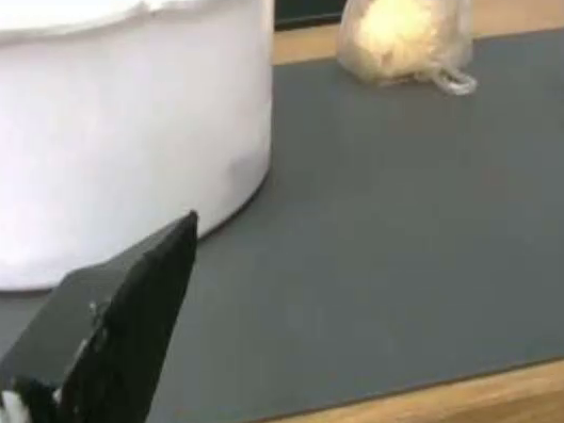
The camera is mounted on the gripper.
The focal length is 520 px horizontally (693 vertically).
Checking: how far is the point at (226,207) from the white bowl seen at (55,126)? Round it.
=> 8 cm
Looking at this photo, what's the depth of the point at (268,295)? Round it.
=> 22 cm
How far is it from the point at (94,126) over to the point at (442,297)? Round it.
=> 15 cm
